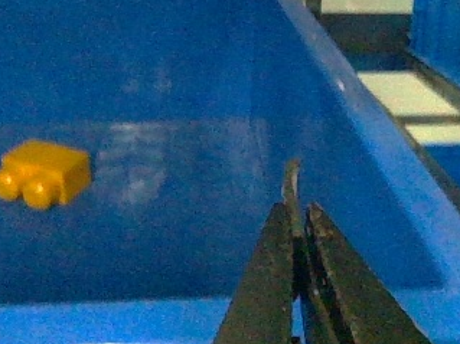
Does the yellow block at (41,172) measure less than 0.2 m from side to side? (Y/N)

Y

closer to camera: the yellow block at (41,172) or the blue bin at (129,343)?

It looks like the blue bin is nearer.

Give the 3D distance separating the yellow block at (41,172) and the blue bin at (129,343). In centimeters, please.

Estimated: 38.0 cm.

